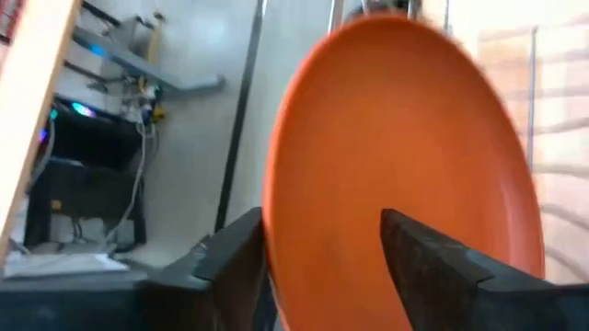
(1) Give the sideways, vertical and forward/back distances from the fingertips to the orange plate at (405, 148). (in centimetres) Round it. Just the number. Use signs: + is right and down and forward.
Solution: 5, -1, 5
